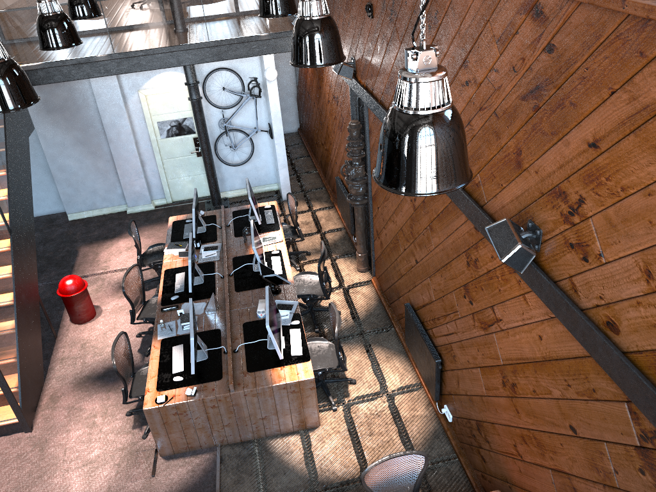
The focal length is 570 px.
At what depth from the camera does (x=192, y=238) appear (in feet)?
24.3

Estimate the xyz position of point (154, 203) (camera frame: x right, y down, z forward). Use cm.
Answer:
(-340, -84, 1114)

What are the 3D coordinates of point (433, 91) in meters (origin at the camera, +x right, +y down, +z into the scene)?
(0.43, -0.63, 2.31)

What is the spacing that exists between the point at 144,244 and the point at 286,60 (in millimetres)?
5764

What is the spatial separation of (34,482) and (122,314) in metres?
2.76

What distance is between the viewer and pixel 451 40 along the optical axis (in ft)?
13.9

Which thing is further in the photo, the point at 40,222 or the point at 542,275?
the point at 40,222

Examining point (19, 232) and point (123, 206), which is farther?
point (123, 206)

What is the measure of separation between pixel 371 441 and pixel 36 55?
693 cm

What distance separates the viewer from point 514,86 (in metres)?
3.48

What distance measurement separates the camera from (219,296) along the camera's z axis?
7.18 meters

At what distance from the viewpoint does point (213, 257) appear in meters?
7.96

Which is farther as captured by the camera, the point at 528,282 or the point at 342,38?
the point at 342,38

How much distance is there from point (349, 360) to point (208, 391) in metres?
1.96

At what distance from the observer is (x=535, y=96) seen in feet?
10.6

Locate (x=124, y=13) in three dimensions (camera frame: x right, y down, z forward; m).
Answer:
(-2.87, -3.28, 8.02)

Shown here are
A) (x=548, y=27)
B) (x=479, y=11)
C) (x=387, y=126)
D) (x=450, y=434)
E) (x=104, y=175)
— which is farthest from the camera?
(x=104, y=175)

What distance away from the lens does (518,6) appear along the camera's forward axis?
10.6ft

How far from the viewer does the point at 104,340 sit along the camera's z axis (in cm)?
777

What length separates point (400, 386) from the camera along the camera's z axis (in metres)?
6.64

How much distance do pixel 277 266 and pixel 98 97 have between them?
487 centimetres

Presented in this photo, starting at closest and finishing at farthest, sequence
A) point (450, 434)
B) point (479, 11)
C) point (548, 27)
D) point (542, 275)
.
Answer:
point (548, 27) → point (542, 275) → point (479, 11) → point (450, 434)

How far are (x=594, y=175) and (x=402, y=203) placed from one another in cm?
350
